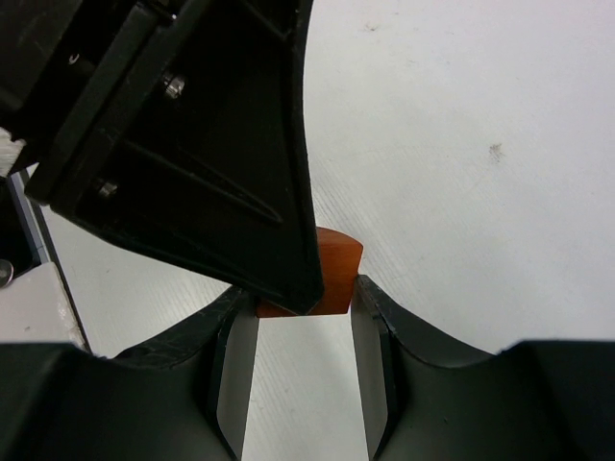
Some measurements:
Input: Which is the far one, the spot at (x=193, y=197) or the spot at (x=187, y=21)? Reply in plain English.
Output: The farther one is the spot at (x=193, y=197).
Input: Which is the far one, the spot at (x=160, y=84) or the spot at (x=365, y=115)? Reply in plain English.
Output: The farther one is the spot at (x=365, y=115).
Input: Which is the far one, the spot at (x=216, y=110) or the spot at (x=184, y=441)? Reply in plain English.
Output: The farther one is the spot at (x=216, y=110).
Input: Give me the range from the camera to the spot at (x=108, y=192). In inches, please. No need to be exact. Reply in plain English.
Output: 3 inches, roughly.
